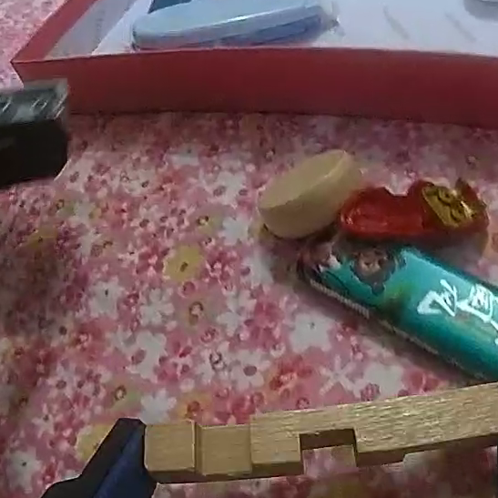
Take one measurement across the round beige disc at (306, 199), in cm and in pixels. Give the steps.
True size ~ 3.1 cm
Endpoints: (263, 225), (359, 168)
Size in pixels = sqrt((359 - 263)**2 + (225 - 168)**2) = 112 px
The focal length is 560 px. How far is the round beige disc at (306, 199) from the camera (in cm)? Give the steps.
Distance from the camera = focal length * true size / size in pixels = 560 * 3.1 / 112 = 15.5 cm
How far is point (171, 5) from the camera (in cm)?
22.9
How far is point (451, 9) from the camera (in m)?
0.213
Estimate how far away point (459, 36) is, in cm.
20.2
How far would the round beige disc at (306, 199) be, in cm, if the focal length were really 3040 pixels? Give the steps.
Distance from the camera = focal length * true size / size in pixels = 3040 * 3.1 / 112 = 84.1 cm
